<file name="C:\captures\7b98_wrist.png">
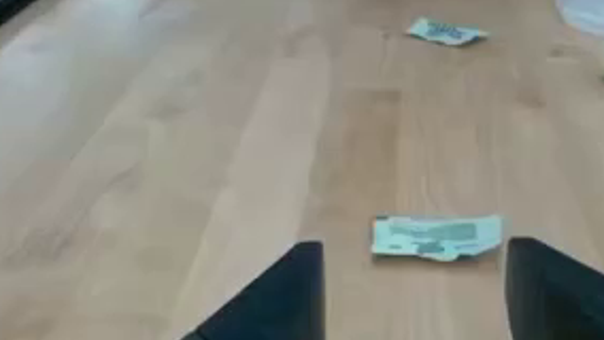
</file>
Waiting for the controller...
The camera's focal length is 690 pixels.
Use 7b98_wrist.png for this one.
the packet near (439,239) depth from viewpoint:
0.324 m
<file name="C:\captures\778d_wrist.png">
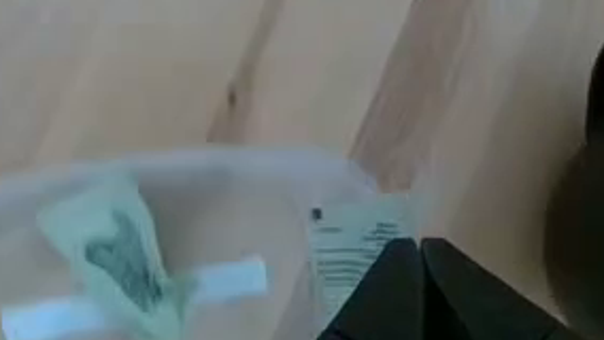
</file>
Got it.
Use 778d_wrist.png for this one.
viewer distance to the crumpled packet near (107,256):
0.217 m
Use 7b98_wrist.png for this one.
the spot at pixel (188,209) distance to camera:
0.359 m
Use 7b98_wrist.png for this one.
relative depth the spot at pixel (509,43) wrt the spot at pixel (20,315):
0.210 m
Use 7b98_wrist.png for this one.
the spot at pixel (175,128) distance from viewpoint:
0.433 m
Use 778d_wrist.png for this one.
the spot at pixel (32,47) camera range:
0.215 m
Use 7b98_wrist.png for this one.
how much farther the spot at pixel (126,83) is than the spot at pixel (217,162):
0.095 m
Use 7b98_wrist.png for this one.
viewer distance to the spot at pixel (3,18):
0.612 m
